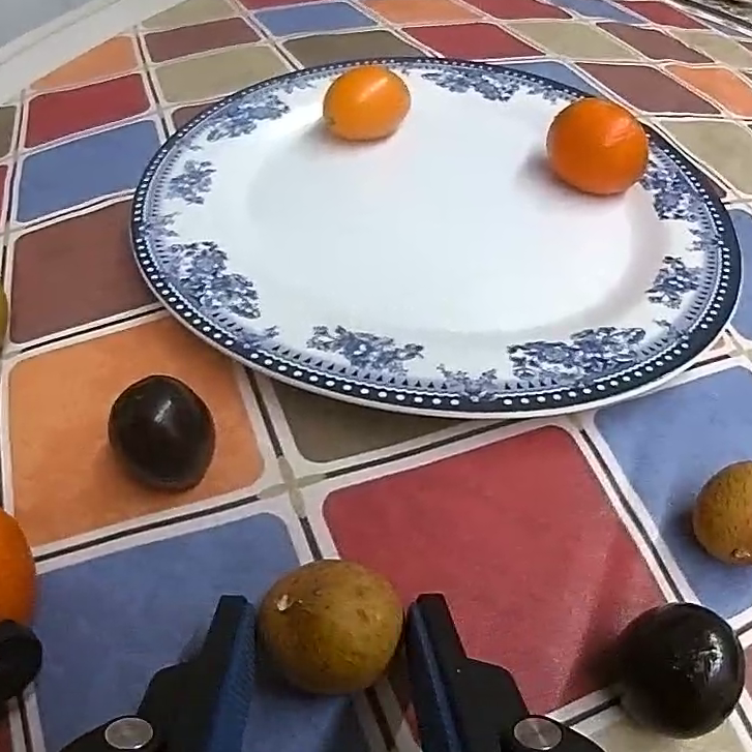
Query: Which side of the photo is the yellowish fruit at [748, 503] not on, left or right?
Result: Left
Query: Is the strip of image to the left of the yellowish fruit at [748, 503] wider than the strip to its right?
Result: Yes
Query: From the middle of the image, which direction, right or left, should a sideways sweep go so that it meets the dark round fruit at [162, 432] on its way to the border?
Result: Left
